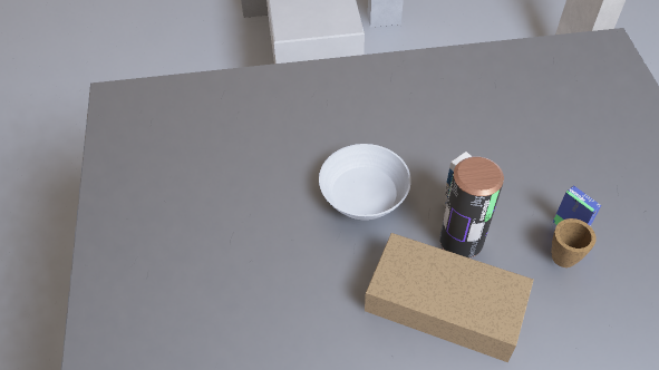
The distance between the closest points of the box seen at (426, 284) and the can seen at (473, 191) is 0.8 inches.
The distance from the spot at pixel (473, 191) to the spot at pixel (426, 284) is 4.6 inches.
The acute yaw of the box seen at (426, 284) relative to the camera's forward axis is 66 deg.
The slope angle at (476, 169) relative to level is 0 deg.
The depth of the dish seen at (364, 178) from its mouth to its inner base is 1.1 inches.
